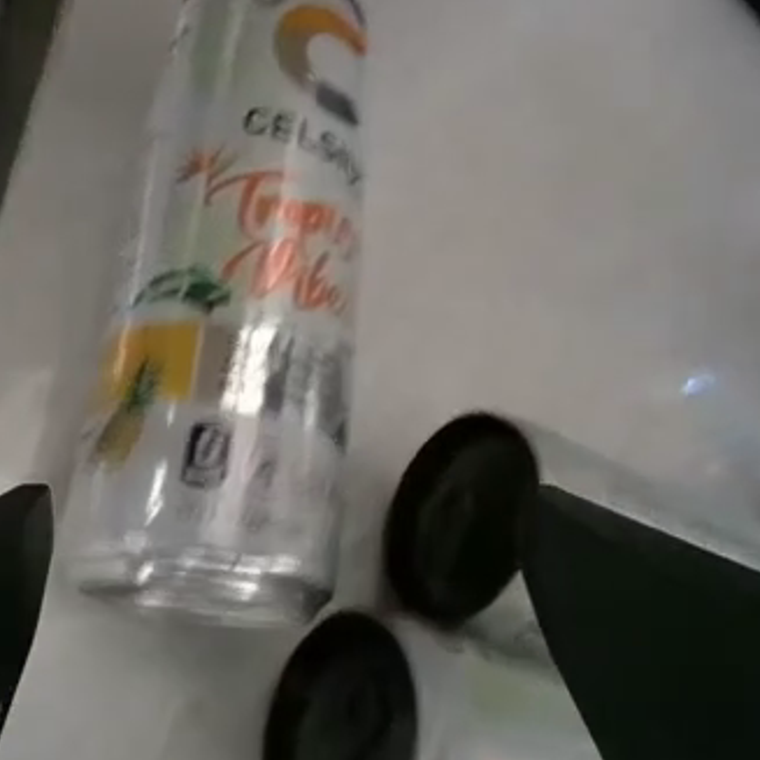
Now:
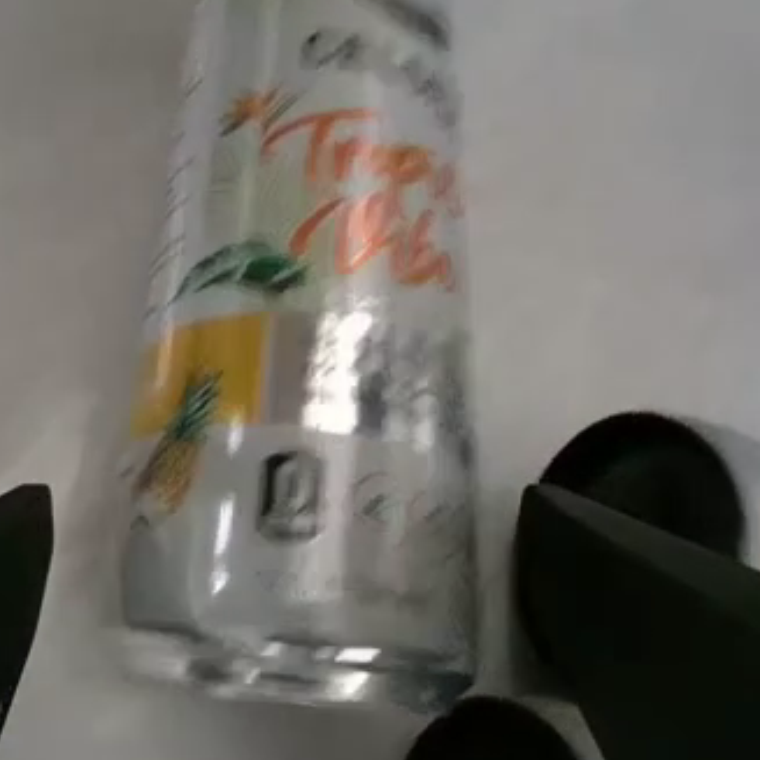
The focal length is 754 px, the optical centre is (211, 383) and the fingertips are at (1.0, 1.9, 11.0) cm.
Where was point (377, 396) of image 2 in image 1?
[277, 388]
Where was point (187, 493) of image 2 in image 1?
[131, 452]
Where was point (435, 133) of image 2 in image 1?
[339, 192]
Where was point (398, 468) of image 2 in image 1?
[288, 441]
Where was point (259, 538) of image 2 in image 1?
[181, 484]
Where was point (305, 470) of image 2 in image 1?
[218, 437]
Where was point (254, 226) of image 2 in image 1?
[195, 256]
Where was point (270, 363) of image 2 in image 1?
[200, 360]
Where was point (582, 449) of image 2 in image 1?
[442, 440]
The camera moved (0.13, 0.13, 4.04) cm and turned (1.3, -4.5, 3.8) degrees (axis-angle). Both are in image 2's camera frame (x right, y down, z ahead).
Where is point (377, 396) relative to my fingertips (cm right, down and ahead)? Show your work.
Same point in image 1: (277, 388)
Lens distortion: small
Corrected for the turn = (277, 388) rotated by (-1.3, 4.5, -3.8) degrees = (338, 399)
Shift in x = 338 - 377 = -39 px
Pixels from centre = 338 - 211 = 127 px
Depth = (focal length * move right - pixels from centre * move ahead) / shift = (754 * 0.13 - 127 * 4.04) / (-39) = (98.02 - 513.08) / (-39) = -415.06 / (-39) = 10.6 cm
Right of the camera = (x - centre x) * depth / focal length = (377 - 211) * 10.6 / 754 = 2.3 cm
Down from the camera = (y - centre y) * depth / focal length = (396 - 383) * 10.6 / 754 = 0.2 cm
Offset = (right, down, depth) - fingertips = (2.3, 0.2, 10.6) - (1.0, 1.9, 11.0) = (1.3, -1.7, -0.4) cm
Would closing now pinch that exact spot? maybe
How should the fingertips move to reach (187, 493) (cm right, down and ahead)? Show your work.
Same point in image 1: (131, 452)
Lens distortion: small, but the shift is too small to rely on once the turn is undone
Depth: about 10.8 cm
Right of the camera = (x - centre x) * depth / focal length = (187 - 211) * 10.8 / 754 = -0.3 cm
Down from the camera = (y - centre y) * depth / focal length = (493 - 383) * 10.8 / 754 = 1.6 cm
Offset = (right, down, depth) - fingertips = (-0.3, 1.6, 10.8) - (1.0, 1.9, 11.0) = (-1.3, -0.3, -0.2) cm
Would closing now pinch that exact spot? yes
